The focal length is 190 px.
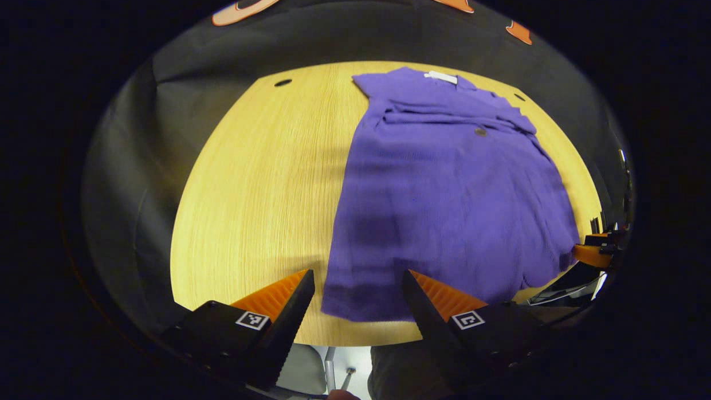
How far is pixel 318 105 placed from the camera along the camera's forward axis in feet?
1.076

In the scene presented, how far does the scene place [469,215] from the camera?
18.1cm

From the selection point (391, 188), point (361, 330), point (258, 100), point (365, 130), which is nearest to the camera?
point (361, 330)

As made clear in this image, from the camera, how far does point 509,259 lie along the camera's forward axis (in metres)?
0.149

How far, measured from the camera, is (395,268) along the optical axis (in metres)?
0.165

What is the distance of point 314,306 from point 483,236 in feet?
0.668

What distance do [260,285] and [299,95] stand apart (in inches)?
17.53

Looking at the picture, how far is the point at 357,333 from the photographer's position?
0.141m

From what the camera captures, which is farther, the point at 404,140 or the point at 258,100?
the point at 258,100

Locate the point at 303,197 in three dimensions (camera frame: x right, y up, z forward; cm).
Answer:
(-6.5, 0.3, 22.2)

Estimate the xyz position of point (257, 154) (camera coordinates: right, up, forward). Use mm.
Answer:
(-166, 88, 270)

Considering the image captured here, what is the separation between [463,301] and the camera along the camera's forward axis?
0.268 ft

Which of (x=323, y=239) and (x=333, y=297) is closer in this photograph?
(x=333, y=297)

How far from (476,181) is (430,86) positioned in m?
0.341

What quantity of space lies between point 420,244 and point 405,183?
0.082 metres

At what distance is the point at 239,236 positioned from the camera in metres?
0.201

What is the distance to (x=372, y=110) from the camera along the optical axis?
11.07 inches
